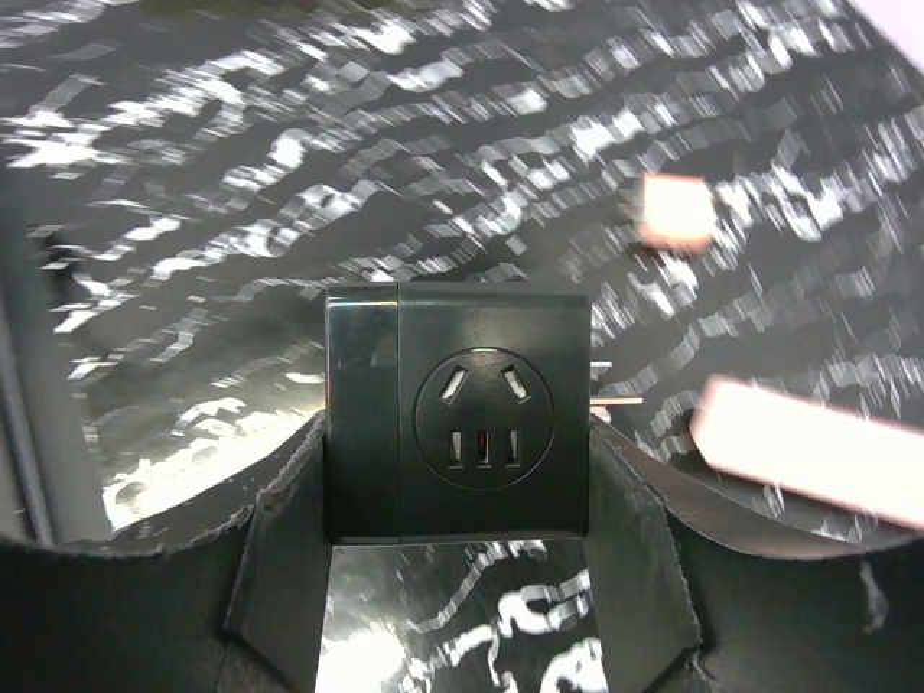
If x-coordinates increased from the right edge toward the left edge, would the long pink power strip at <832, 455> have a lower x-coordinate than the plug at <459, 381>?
yes

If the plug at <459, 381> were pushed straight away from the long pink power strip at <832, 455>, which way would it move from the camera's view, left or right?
left

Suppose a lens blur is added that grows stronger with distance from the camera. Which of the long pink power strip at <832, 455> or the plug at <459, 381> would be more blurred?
the long pink power strip

